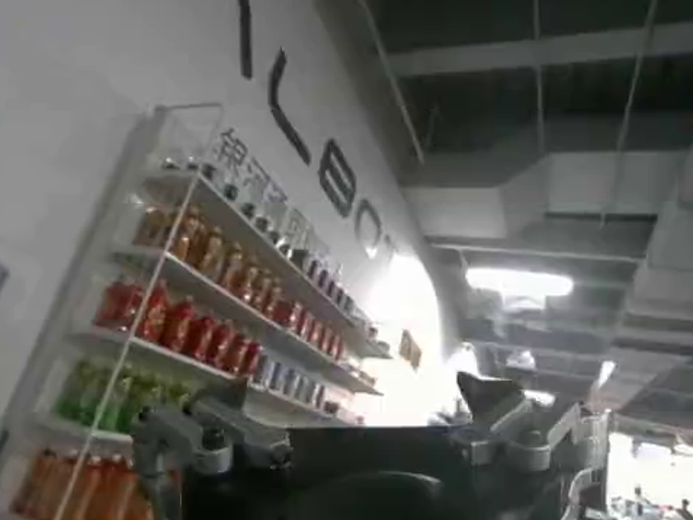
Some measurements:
Of the spot at (x=227, y=240) and the spot at (x=687, y=18), the camera is closer to the spot at (x=227, y=240).
Of the spot at (x=236, y=215) and the spot at (x=70, y=330), the camera is closer to the spot at (x=70, y=330).
Of the spot at (x=282, y=121) and the spot at (x=230, y=375), the camera is closer to the spot at (x=230, y=375).
The image puts the spot at (x=207, y=359) at a depth of 2.08 metres.
The real-world distance between the spot at (x=282, y=121) and the spot at (x=230, y=375) is approximately 1.60 metres.
